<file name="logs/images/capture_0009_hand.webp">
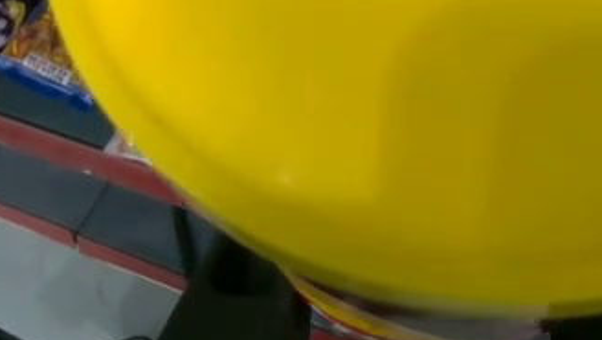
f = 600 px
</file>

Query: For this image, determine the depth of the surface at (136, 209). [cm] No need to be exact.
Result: Around 119 cm.
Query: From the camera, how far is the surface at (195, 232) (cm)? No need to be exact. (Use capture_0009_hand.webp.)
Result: Around 116 cm.
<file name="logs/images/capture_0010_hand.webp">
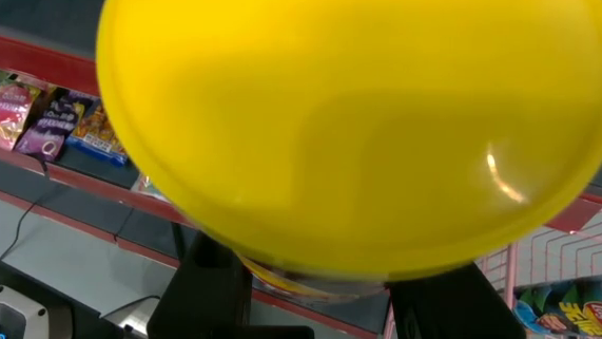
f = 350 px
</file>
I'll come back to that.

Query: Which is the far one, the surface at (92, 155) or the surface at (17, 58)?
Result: The surface at (92, 155).
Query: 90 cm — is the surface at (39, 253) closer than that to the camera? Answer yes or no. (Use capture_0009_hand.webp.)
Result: No.
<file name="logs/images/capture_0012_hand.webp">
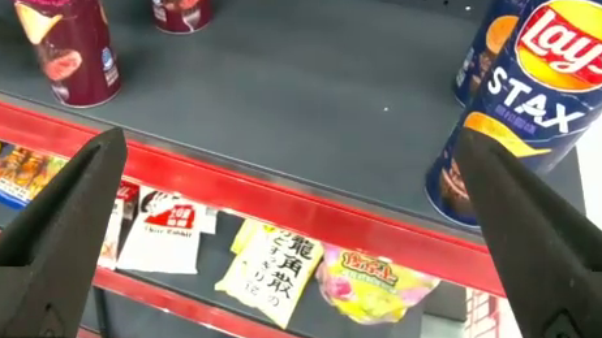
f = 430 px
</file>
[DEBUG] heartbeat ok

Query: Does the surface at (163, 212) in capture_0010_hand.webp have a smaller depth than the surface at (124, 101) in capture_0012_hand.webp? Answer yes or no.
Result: No.
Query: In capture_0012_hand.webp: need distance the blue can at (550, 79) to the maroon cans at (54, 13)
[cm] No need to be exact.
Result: Around 31 cm.
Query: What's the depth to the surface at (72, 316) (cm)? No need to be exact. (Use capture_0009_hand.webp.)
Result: Around 121 cm.
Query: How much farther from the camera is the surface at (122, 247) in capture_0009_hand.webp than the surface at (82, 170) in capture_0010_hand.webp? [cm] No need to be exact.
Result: 42 cm.
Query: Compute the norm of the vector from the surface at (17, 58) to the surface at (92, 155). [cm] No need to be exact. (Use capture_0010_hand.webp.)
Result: Around 43 cm.
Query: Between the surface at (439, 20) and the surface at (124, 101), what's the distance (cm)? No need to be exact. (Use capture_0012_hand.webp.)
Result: Around 36 cm.
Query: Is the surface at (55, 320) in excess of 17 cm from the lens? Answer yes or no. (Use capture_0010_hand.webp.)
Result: Yes.
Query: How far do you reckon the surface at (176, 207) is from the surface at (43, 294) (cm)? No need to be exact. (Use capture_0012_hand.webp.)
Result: Around 68 cm.
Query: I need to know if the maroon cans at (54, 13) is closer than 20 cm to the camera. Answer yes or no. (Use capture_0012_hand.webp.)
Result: No.
